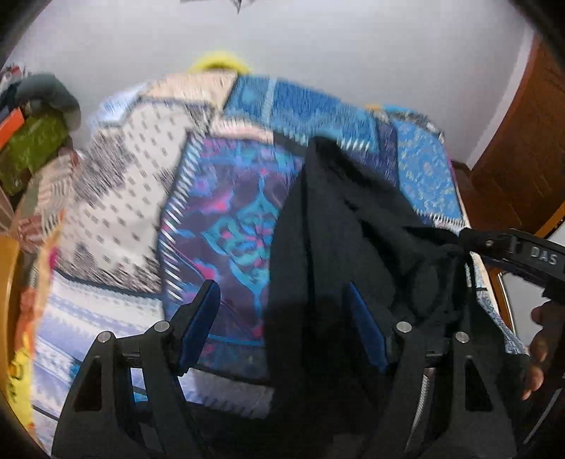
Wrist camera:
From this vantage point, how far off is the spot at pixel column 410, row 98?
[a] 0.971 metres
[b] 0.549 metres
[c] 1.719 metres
[a] 0.971 metres

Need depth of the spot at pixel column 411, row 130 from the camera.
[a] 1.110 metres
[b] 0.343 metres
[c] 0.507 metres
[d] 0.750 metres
[b] 0.343 metres

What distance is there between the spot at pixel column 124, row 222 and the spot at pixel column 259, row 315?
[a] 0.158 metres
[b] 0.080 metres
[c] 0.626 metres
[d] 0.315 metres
[a] 0.158 metres

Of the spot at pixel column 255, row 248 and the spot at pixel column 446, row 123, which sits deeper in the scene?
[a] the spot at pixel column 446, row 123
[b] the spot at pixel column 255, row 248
[a] the spot at pixel column 446, row 123

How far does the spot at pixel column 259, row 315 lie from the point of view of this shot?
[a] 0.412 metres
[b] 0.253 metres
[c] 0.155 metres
[c] 0.155 metres

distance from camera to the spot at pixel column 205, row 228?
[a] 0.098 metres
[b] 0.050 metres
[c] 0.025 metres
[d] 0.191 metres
[d] 0.191 metres

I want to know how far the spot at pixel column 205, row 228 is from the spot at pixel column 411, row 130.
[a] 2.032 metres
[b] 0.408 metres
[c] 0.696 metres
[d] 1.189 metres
[b] 0.408 metres

